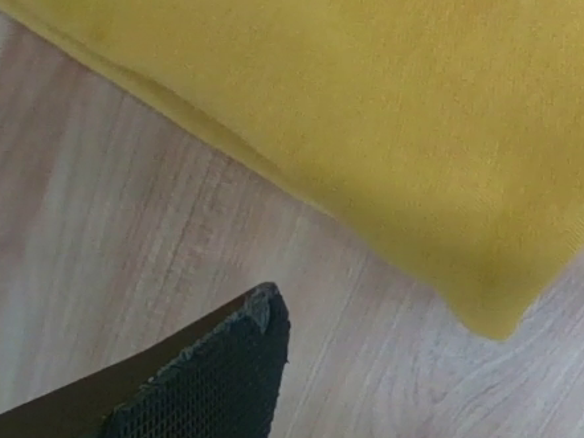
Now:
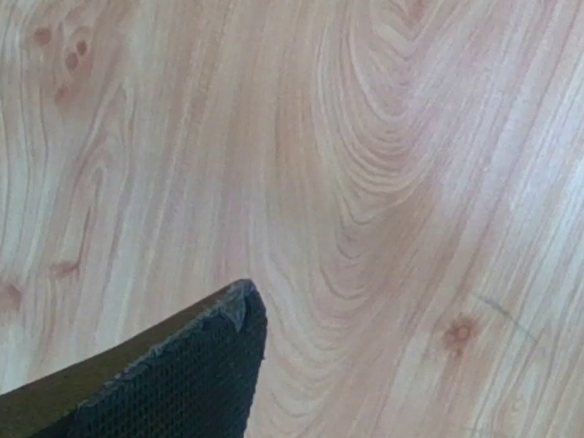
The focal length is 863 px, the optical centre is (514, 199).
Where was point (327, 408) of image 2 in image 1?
out of view
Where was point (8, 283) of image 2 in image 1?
out of view
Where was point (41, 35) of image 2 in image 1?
out of view
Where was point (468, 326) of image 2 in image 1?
out of view
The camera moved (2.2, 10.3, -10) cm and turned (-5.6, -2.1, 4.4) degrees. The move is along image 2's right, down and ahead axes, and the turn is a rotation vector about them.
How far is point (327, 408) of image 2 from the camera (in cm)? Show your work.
In image 1: out of view, so can't triangulate
Depth by eye ≈ 33.3 cm
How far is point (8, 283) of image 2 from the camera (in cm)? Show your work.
In image 1: out of view, so can't triangulate
Depth by eye ≈ 28.7 cm
